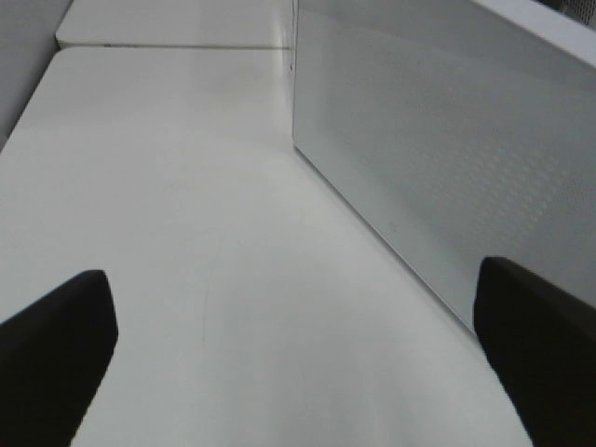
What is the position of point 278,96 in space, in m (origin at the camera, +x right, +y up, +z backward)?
(-0.024, 0.146, -0.629)

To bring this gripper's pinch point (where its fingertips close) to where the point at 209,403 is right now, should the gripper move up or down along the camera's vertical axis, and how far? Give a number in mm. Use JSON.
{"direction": "down", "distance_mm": 122}

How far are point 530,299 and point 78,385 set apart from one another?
10.0 cm

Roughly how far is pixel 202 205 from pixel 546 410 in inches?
16.74

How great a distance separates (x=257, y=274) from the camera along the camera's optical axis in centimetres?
43.5

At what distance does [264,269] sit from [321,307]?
0.219ft

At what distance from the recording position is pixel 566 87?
0.800 feet

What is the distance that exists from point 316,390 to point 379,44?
10.83 inches

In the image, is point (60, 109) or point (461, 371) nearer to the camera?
point (461, 371)

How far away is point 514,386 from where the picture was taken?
0.107 m

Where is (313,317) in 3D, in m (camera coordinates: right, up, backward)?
(0.015, -0.101, -0.408)

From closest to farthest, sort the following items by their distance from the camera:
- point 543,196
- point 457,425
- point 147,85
point 543,196
point 457,425
point 147,85

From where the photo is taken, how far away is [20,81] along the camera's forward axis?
23.76 inches

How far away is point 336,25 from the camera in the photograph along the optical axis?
39.6 cm

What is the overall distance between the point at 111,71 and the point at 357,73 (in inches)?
16.29

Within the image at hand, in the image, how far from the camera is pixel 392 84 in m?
0.361

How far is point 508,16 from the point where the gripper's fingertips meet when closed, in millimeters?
227

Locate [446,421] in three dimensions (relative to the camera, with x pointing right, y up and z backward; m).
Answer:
(0.114, -0.166, -0.353)

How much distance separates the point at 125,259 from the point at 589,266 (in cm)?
37.5

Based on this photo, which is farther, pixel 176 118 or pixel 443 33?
pixel 176 118

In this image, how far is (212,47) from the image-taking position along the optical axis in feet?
2.327

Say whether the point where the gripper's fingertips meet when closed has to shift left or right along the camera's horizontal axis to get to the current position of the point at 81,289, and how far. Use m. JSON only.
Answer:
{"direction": "left", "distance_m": 0.048}

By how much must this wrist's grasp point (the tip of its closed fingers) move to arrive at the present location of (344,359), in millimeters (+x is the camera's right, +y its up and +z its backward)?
(40, -98, -262)

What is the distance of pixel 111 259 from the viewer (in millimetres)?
440

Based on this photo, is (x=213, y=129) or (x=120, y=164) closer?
(x=120, y=164)

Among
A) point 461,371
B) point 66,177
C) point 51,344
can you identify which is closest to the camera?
point 51,344

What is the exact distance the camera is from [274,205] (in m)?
0.495
